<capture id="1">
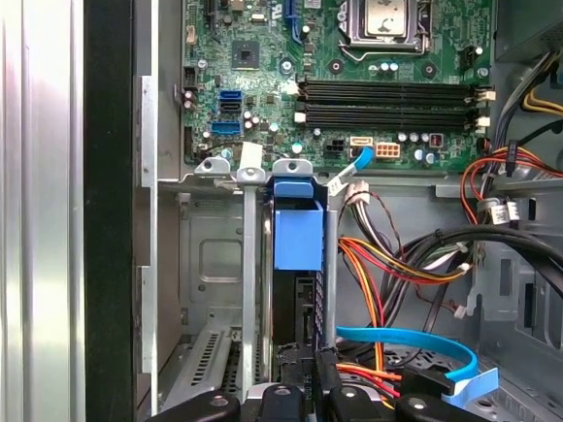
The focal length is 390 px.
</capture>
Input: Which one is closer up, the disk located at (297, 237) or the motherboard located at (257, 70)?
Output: disk
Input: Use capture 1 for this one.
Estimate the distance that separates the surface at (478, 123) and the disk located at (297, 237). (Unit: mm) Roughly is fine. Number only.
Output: 207
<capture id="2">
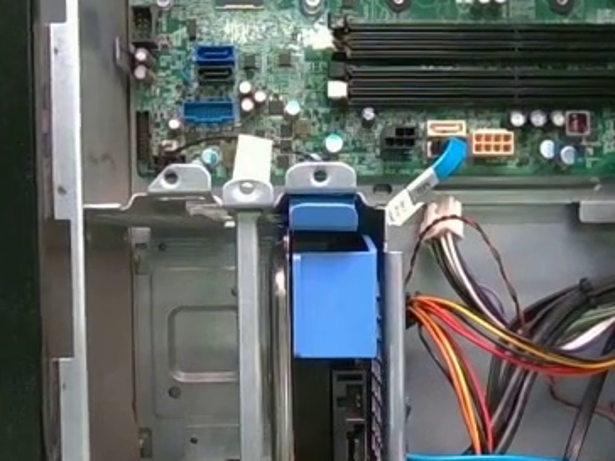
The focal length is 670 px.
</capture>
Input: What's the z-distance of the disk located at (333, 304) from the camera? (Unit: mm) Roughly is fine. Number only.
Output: 166
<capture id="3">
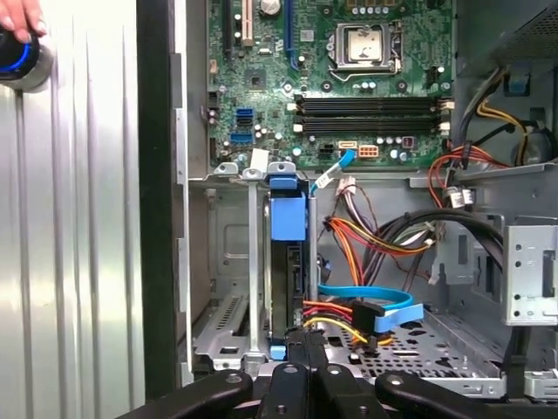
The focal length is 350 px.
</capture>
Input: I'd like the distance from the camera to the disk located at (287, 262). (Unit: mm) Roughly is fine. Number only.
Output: 221
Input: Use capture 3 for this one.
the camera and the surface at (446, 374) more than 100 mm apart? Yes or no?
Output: Yes.
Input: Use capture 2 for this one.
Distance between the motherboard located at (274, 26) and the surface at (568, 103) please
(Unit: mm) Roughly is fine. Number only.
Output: 139
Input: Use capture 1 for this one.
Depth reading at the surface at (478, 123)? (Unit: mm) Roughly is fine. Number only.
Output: 296
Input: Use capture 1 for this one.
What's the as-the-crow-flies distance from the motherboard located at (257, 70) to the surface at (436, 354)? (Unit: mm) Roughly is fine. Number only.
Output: 274
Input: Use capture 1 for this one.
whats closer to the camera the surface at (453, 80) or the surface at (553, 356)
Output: surface at (553, 356)
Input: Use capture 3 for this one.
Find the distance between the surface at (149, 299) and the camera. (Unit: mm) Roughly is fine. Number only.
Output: 202
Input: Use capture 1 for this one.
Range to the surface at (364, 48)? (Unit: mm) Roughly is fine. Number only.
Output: 310
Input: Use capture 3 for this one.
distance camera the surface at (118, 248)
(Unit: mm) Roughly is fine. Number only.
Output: 381
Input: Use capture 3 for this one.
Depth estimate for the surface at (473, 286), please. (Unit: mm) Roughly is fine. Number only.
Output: 312
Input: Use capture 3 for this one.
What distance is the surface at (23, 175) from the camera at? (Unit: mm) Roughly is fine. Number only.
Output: 380
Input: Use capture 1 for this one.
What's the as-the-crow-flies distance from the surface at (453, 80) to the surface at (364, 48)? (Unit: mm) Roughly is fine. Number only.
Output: 78
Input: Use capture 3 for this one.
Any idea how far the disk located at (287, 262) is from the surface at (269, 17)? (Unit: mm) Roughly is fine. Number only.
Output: 265
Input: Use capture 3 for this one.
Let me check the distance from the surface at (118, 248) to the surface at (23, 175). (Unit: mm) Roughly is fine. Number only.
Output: 133
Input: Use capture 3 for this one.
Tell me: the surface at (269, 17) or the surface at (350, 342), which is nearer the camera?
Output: surface at (350, 342)
